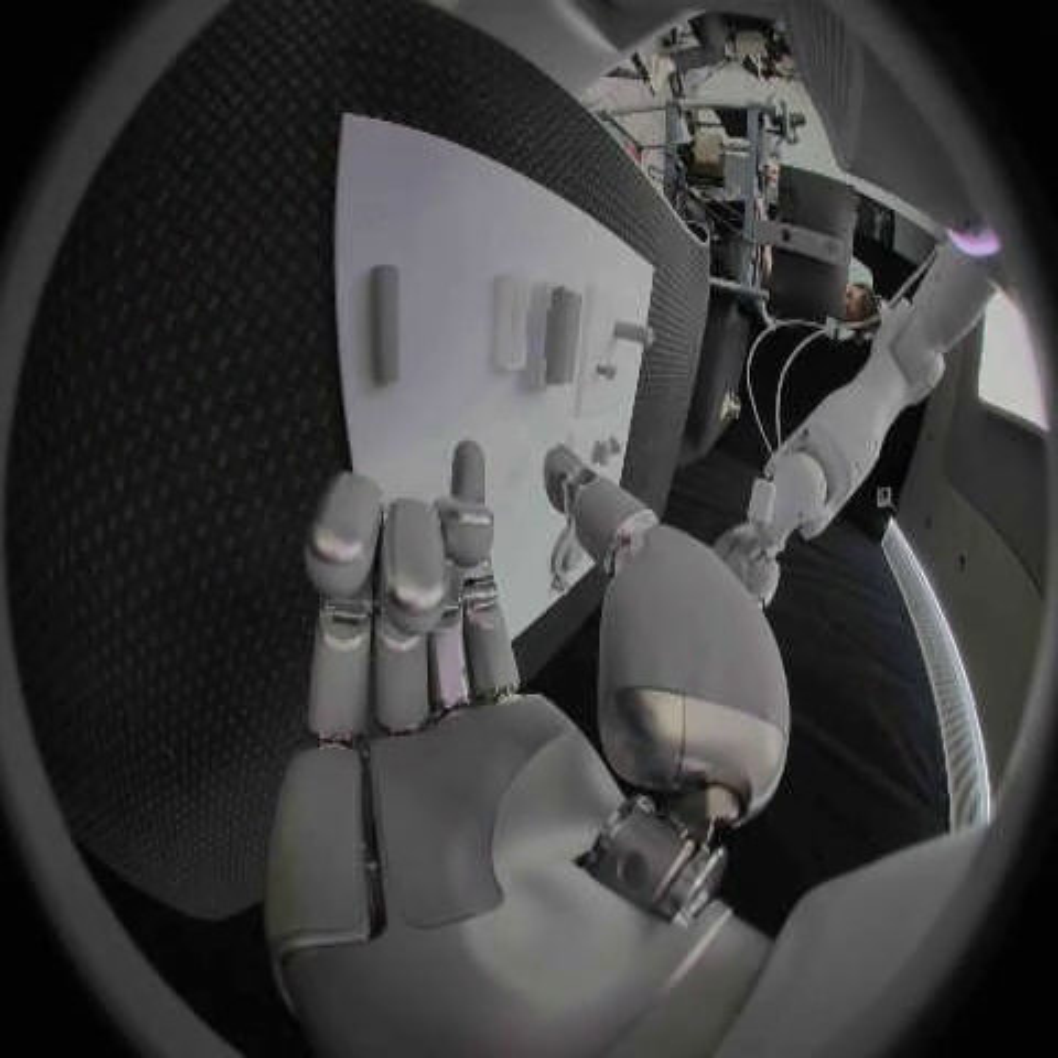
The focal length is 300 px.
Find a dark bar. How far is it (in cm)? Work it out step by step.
Pixel: (386, 322)
Opposite edges: (383, 265), (383, 386)
Size in pixels = 386 - 265 = 121 px
Physical size: about 5.1 cm
Distance = focal length * physical size / size in pixels = 300 * 5.1 / 121 = 12.6 cm
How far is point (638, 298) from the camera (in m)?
0.318
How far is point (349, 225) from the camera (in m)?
0.104
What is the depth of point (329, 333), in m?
0.123
